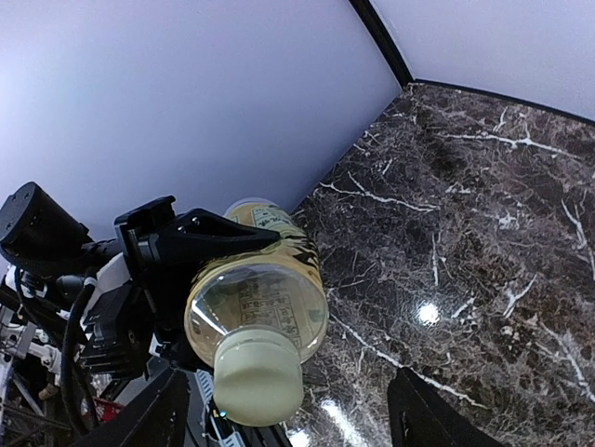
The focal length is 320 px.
Operator: Please report the distance between the lens and point x=420, y=404. (Unit: cm) A rough figure will do. Answer in JSON.
Robot: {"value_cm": 8}
Operator: What's the camera depth reading for point x=284, y=114 in cm? A rough figure will do. Answer in JSON.
Robot: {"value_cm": 65}
Operator: Find the depth of point x=401, y=217. (Unit: cm) A rough figure will do. Answer in JSON.
Robot: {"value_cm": 52}
